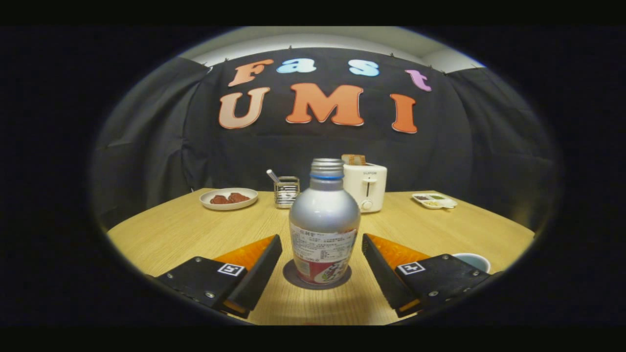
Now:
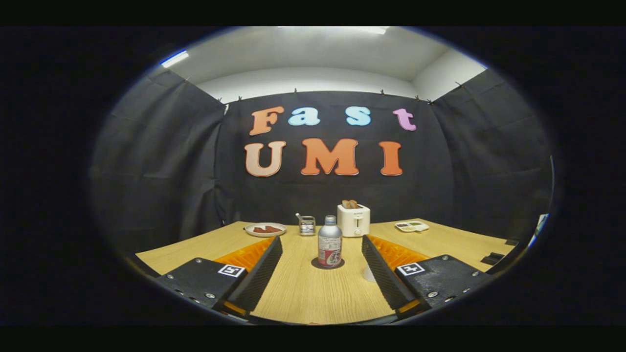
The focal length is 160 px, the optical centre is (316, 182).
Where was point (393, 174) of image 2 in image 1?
[407, 131]
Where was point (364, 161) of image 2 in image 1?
[371, 112]
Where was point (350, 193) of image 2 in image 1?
[352, 149]
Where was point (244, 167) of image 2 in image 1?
[216, 121]
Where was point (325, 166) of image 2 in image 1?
[319, 113]
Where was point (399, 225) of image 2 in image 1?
[418, 197]
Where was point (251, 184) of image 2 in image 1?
[223, 139]
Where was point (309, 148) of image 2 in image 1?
[299, 93]
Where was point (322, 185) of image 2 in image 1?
[314, 136]
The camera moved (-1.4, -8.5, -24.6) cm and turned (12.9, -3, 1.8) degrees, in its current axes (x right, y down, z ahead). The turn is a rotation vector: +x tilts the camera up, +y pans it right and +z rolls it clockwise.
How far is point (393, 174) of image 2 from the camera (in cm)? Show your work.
Same point in image 1: (407, 131)
Lens distortion: too large to triangulate
Depth: about 94.5 cm
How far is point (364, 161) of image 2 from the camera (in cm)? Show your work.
Same point in image 1: (371, 112)
Lens distortion: too large to triangulate
Depth: about 97.2 cm
